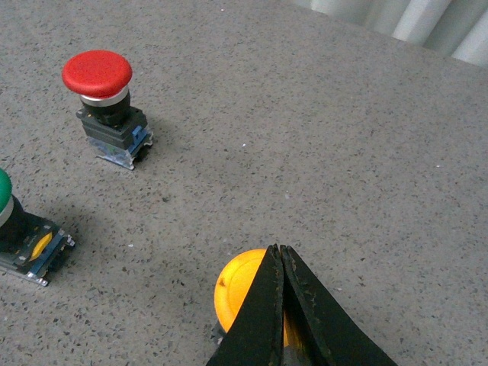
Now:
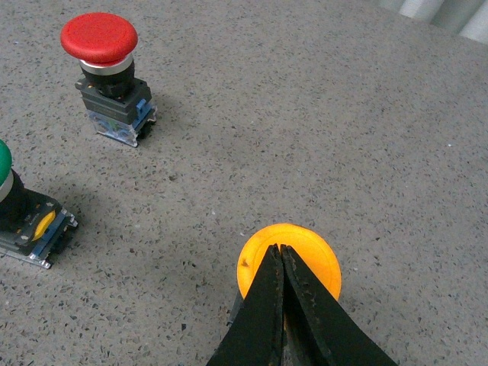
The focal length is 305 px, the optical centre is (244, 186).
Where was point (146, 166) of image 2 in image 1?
[141, 188]
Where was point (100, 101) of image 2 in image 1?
[98, 128]
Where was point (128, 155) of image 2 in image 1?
[125, 178]
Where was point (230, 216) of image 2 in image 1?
[219, 237]
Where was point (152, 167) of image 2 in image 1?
[146, 189]
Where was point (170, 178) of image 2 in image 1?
[163, 199]
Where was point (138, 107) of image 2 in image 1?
[134, 133]
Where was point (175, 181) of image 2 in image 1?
[168, 202]
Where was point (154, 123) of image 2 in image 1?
[150, 146]
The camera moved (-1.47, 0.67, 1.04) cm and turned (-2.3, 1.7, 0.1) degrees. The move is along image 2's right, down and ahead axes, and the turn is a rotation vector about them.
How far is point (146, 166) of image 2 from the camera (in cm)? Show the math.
Match in image 1: (141, 188)
Lens distortion: small
Without the rotation = (141, 188) rotated by (2.3, -1.7, -0.1) degrees = (131, 176)
Shift in x = 131 − 146 = -15 px
Pixels from centre = 131 − 244 = -113 px
Depth = (focal length × move right − pixels from centre × move ahead) ÷ shift = (305 × (-1.47) − (-113) × 1.04) ÷ (-15) = (-448.35 − (-117.52)) ÷ (-15) = -330.83 ÷ (-15) = 22.1 cm
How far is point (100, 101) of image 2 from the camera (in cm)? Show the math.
Match in image 1: (98, 128)
Lens distortion: small
Without the rotation = (98, 128) rotated by (2.3, -1.7, -0.1) degrees = (85, 115)
Shift in x = 85 − 100 = -15 px
Pixels from centre = 85 − 244 = -159 px
Depth = (focal length × move right − pixels from centre × move ahead) ÷ shift = (305 × (-1.47) − (-159) × 1.04) ÷ (-15) = (-448.35 − (-165.36)) ÷ (-15) = -282.99 ÷ (-15) = 18.9 cm
